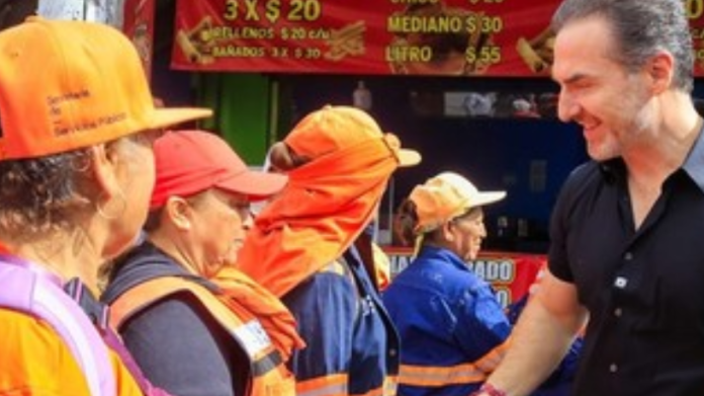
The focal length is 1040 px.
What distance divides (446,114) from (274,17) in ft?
7.68

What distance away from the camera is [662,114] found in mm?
2317

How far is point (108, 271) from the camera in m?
2.47

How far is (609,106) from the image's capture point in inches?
88.1

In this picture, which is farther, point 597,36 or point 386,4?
point 386,4

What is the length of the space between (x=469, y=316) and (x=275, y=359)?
167 centimetres

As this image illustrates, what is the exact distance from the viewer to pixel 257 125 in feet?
32.5

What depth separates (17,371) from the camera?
134 centimetres

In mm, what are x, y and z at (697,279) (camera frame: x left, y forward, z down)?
(-742, 2243, 174)

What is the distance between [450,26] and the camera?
8190mm

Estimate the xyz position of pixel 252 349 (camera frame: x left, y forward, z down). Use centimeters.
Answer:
(22, 230, 34)

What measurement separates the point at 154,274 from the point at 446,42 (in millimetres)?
6190

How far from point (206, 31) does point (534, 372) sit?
6406 millimetres

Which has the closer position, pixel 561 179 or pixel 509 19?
pixel 509 19

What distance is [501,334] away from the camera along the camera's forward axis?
403 centimetres

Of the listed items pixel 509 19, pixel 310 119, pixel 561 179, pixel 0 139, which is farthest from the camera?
pixel 561 179

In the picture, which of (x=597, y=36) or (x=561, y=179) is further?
(x=561, y=179)

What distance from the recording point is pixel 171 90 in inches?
410

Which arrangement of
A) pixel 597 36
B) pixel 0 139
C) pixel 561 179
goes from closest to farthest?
pixel 0 139 → pixel 597 36 → pixel 561 179

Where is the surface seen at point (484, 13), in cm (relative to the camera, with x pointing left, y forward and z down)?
(-102, 814, -143)

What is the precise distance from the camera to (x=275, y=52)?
855 cm

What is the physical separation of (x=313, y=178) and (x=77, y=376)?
6.47 feet

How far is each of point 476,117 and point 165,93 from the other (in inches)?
123
